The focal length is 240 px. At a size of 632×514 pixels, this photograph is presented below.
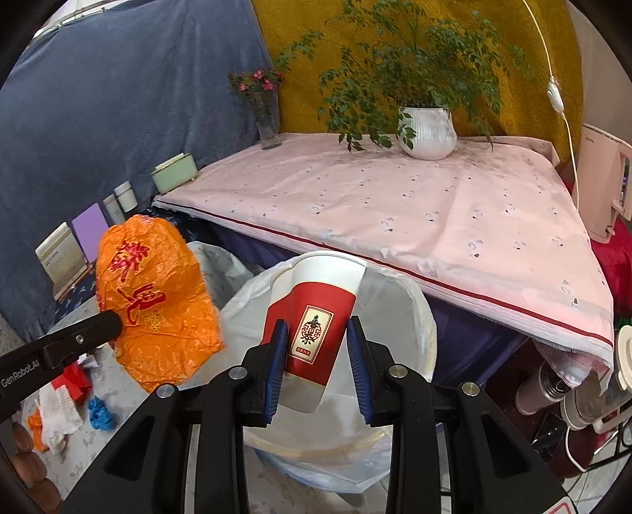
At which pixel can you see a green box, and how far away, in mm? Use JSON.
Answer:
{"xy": [173, 172], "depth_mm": 803}

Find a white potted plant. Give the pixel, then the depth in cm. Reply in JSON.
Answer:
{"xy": [428, 133], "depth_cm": 46.9}

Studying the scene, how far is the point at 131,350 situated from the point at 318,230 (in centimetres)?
27.6

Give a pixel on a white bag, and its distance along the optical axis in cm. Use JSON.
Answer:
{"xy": [410, 301], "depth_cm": 24.9}

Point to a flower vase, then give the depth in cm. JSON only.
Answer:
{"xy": [268, 119], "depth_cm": 97.5}

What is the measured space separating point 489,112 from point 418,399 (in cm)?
82.7

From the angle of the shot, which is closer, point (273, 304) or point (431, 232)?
point (273, 304)

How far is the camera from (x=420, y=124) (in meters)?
0.466

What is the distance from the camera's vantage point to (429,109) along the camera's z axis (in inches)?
17.22

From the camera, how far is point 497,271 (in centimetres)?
21.6

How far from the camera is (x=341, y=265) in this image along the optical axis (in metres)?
0.131

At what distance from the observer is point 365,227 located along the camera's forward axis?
328 millimetres

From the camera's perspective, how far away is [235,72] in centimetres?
85.0

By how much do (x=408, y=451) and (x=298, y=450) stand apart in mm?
146

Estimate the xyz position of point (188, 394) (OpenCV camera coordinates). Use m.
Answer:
(-0.045, 0.044, 0.068)

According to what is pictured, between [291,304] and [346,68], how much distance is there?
0.548 m

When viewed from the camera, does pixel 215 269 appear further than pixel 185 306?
Yes

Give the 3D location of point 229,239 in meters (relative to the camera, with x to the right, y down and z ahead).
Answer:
(-0.323, -0.096, 0.853)

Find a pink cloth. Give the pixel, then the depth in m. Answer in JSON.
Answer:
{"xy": [395, 214], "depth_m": 0.344}

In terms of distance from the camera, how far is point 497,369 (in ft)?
1.294

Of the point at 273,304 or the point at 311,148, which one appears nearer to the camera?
the point at 273,304

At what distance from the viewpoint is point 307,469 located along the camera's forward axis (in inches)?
7.00
